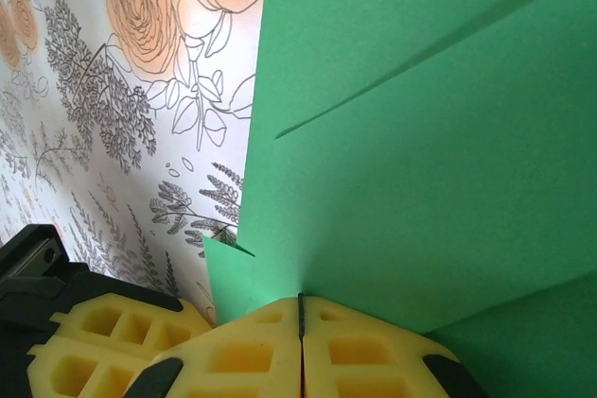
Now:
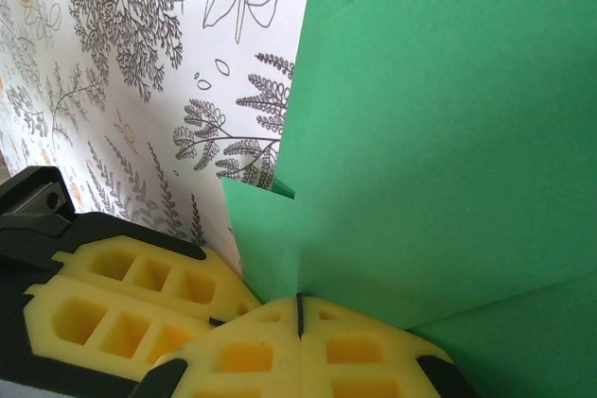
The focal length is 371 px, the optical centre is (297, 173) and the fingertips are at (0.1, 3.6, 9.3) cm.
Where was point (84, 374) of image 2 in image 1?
out of view
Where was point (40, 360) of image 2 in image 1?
out of view
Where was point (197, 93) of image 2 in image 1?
[168, 177]
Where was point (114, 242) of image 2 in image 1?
[102, 300]
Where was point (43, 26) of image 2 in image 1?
[30, 90]
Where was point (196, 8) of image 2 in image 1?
[166, 118]
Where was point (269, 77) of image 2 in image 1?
[222, 180]
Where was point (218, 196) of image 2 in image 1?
[187, 256]
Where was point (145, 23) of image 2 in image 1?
[125, 115]
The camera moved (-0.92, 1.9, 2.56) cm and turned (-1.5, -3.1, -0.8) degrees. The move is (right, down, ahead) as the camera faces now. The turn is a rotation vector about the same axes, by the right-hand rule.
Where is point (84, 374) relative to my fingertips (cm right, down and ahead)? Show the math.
Same point in image 1: out of view, so can't triangulate
Depth by eye ≈ 7.5 cm
Right of the camera = (x − centre x) × depth / focal length = (84 − 297) × 7.5 / 371 = -4.3 cm
Down from the camera = (y − centre y) × depth / focal length = (374 − 173) × 7.5 / 371 = 4.1 cm
Offset = (right, down, depth) − fingertips = (-4.3, 4.1, 7.5) − (0.1, 3.6, 9.3) = (-4.4, 0.5, -1.8) cm
If I closed now, would that point be between the fingertips? maybe
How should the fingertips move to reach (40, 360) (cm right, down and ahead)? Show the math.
Same point in image 1: out of view, so can't triangulate
Depth by eye ≈ 7.5 cm
Right of the camera = (x − centre x) × depth / focal length = (40 − 297) × 7.5 / 371 = -5.2 cm
Down from the camera = (y − centre y) × depth / focal length = (360 − 173) × 7.5 / 371 = 3.8 cm
Offset = (right, down, depth) − fingertips = (-5.2, 3.8, 7.5) − (0.1, 3.6, 9.3) = (-5.3, 0.2, -1.8) cm
If I closed now, would that point be between the fingertips? no
